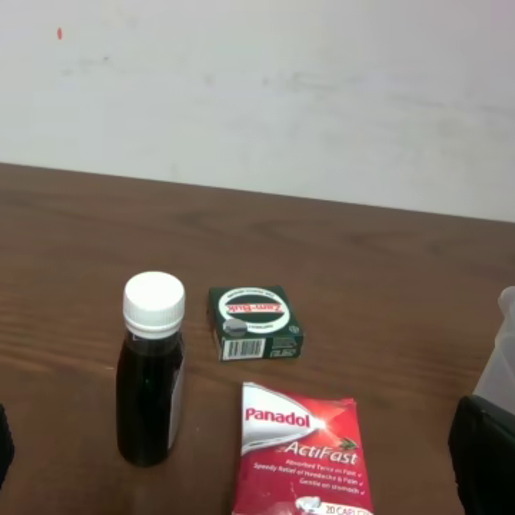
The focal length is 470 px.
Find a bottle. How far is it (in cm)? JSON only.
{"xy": [150, 364], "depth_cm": 22.9}
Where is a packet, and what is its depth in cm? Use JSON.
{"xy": [303, 478], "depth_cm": 23.3}
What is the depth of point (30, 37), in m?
0.531
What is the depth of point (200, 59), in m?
0.529
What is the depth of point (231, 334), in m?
0.338
